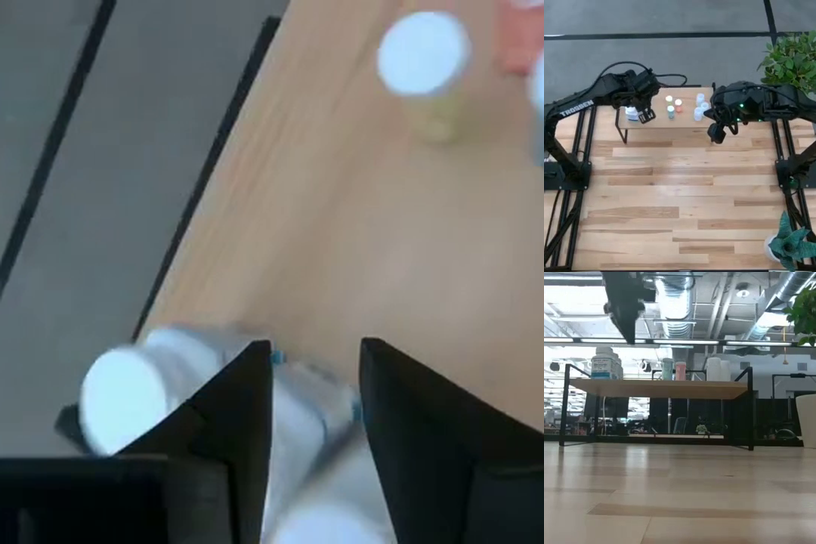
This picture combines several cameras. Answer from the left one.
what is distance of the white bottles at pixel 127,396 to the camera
15.7 cm.

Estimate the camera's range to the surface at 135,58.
157.6 cm.

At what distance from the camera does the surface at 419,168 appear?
20.8 cm.

